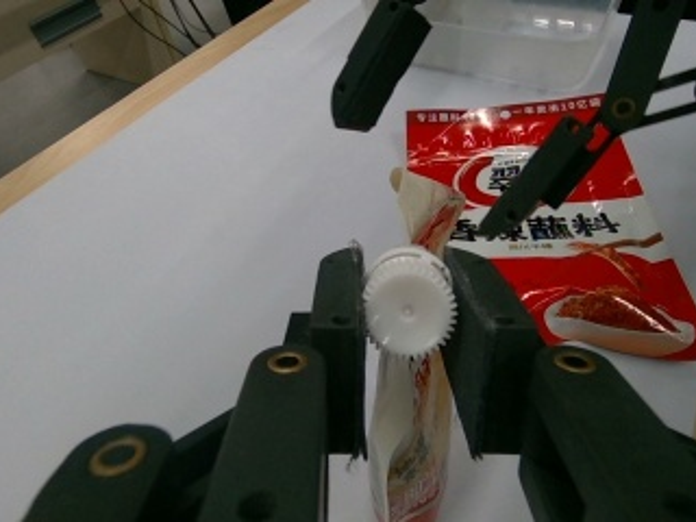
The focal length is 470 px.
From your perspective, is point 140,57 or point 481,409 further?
point 140,57

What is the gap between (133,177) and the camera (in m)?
0.487

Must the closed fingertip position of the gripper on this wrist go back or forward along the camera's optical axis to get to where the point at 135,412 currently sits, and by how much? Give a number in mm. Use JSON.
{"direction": "forward", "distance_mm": 164}

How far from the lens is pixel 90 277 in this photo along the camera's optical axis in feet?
1.201

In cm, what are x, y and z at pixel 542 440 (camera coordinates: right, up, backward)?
(3.2, -3.0, -7.7)

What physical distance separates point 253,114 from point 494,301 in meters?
0.507

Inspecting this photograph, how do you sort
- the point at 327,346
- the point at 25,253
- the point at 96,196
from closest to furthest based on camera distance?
the point at 327,346
the point at 25,253
the point at 96,196

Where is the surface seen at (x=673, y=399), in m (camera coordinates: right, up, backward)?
(0.189, -0.080, -0.270)

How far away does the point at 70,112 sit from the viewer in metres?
1.965

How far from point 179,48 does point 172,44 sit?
25 mm

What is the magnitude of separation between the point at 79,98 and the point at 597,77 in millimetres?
2099

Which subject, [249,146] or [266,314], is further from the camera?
[249,146]

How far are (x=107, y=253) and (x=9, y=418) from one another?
16.8 centimetres

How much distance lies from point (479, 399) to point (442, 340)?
0.019m

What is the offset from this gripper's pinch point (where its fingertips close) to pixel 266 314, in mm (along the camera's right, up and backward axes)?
(-75, -34, -260)

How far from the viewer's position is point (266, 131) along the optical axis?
1.707 feet

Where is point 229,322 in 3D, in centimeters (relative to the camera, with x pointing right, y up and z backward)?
(-8.9, -4.7, -35.8)

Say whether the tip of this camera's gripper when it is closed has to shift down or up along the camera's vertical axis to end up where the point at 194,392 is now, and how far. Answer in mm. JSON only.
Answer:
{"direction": "down", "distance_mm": 76}

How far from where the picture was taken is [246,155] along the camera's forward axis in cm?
49.8

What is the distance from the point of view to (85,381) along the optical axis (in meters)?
0.286

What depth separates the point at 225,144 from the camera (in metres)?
0.512

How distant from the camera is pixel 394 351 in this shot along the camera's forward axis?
105mm

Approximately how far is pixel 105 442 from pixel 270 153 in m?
0.456

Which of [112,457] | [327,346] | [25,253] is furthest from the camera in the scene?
[25,253]

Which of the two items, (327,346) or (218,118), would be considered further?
(218,118)

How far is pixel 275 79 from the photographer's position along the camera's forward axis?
0.596 meters

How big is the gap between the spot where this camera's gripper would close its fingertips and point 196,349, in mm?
251
